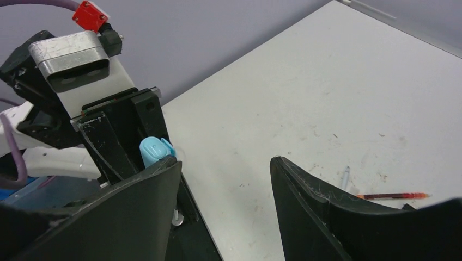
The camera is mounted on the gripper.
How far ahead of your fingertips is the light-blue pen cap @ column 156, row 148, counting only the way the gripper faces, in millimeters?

7

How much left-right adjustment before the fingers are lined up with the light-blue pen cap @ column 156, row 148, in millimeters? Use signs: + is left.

44

